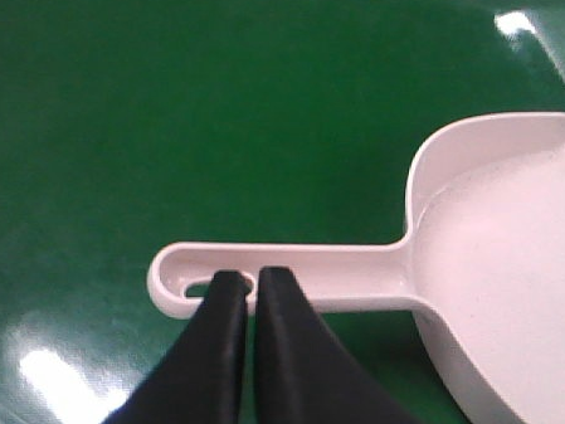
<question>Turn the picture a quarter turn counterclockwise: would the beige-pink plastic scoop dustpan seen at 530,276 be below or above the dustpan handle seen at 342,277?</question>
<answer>above</answer>
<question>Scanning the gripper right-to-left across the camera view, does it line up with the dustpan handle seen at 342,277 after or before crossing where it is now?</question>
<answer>before</answer>
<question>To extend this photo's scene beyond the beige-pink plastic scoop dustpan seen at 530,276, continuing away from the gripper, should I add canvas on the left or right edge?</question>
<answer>right</answer>
